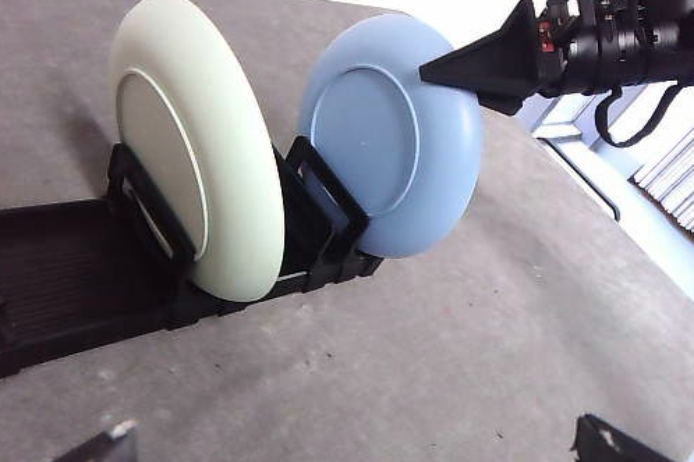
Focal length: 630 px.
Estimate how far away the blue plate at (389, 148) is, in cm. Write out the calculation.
Actual size ≈ 18.2 cm
Edges: (344, 32), (449, 231)
Size in pixels = sqrt((449 - 344)^2 + (231 - 32)^2) = 225 px
Distance from the camera = focal length * actual size / size in pixels = 630 * 18.2 / 225 = 51.0 cm
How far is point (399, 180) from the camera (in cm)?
49.5
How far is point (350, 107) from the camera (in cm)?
51.7
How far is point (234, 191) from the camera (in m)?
0.344
